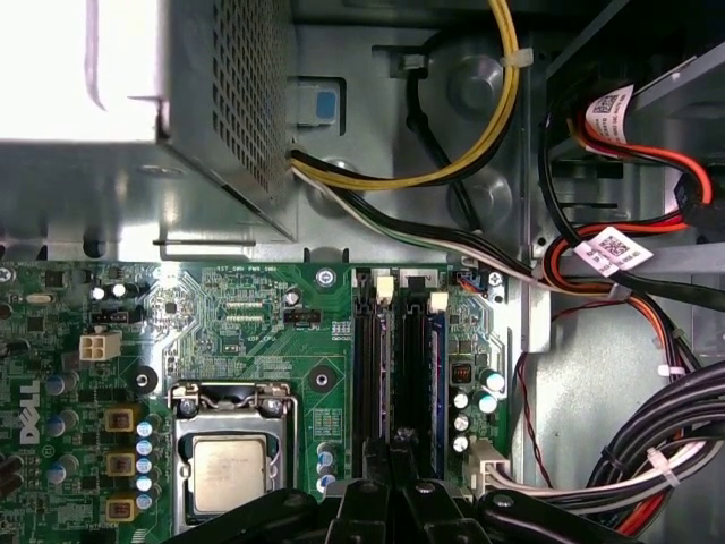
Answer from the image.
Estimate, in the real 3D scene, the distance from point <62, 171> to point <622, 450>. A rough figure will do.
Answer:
Somewhere around 0.18 meters.
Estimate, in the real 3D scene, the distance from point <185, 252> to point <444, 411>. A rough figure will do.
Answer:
Somewhere around 0.13 meters.
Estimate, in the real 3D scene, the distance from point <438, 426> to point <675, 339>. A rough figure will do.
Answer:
Somewhere around 0.09 meters.
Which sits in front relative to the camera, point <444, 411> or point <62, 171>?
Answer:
Point <62, 171>, I think.
